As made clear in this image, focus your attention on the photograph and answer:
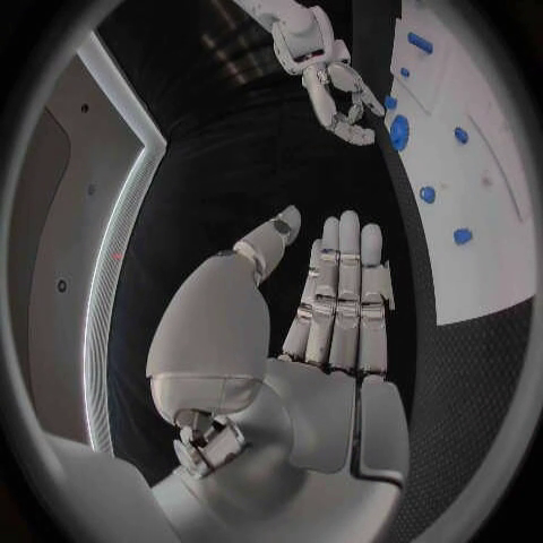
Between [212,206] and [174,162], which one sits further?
[174,162]

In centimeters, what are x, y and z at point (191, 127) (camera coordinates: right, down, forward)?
(-82.7, -115.3, 115.0)

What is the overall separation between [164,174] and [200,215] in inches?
31.71

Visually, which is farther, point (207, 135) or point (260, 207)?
point (207, 135)

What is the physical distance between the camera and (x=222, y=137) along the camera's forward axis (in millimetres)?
1008

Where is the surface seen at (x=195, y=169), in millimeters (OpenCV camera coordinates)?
(-593, -613, 968)

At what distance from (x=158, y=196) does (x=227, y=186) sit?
72.1 centimetres

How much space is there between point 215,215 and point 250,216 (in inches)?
8.31

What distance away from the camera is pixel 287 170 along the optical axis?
74.7cm

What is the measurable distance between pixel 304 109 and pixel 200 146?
2.844ft

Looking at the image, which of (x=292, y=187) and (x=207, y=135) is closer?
(x=292, y=187)

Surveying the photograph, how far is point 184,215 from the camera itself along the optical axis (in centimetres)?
83.6

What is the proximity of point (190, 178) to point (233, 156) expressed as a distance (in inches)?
13.75

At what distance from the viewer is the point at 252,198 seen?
0.745 metres

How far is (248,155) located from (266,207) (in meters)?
0.391

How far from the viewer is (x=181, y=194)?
0.920 m

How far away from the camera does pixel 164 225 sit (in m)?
0.862

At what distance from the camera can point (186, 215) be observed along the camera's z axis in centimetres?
83.3

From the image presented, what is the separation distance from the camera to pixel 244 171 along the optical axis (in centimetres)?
82.1

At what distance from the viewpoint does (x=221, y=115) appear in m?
1.089

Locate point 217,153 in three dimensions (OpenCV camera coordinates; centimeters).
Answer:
(-41.3, -68.8, 95.3)
